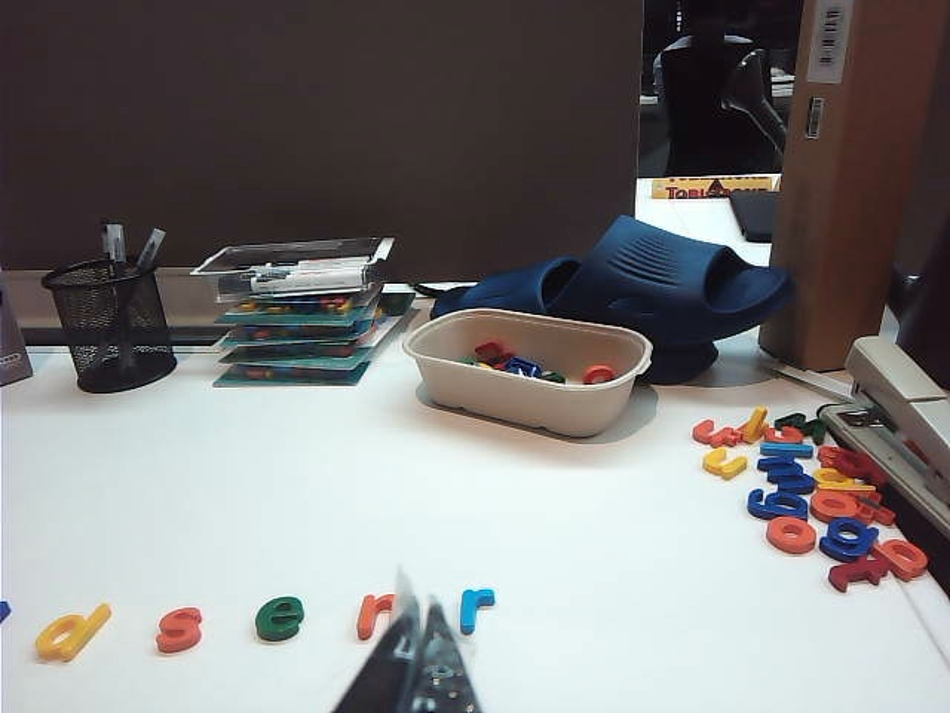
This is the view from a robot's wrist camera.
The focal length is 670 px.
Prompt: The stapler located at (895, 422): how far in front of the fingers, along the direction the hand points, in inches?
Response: 10.7

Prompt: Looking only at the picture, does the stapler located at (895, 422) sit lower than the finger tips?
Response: no

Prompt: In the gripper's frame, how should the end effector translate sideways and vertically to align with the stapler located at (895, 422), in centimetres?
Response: right: 25.2 and down: 16.8

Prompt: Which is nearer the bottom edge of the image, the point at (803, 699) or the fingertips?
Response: the point at (803, 699)

